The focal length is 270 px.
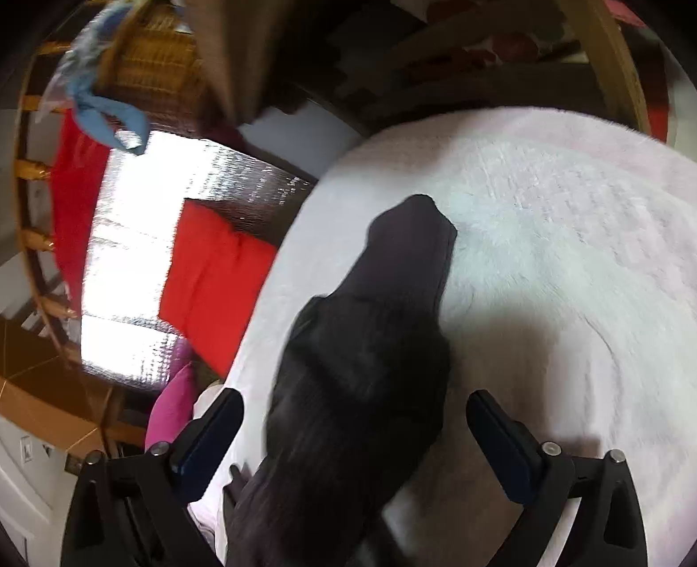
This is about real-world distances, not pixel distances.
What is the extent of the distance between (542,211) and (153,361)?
3.829ft

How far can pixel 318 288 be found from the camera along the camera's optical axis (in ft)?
1.03

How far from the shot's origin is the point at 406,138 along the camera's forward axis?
0.28 meters

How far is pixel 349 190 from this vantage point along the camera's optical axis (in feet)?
1.14

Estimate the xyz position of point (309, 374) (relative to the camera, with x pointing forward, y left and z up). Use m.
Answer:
(0.125, 0.019, -0.043)

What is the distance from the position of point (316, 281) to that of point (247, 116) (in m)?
0.44

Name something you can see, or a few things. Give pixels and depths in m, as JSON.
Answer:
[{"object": "bedding", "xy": [570, 264], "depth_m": 0.100}]

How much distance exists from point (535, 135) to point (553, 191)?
0.06 meters

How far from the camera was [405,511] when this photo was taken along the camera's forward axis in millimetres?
117

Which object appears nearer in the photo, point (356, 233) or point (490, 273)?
point (490, 273)

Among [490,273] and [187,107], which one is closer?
[490,273]

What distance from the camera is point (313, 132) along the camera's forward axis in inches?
29.12

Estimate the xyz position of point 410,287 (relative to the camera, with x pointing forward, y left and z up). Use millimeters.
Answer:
(149, -34, -2)

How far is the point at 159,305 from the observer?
2.485 ft

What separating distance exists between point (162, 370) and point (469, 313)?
1.12 metres

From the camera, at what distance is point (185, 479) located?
0.05 m

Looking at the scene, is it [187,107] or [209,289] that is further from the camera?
[209,289]

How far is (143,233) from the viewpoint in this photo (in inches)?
26.06
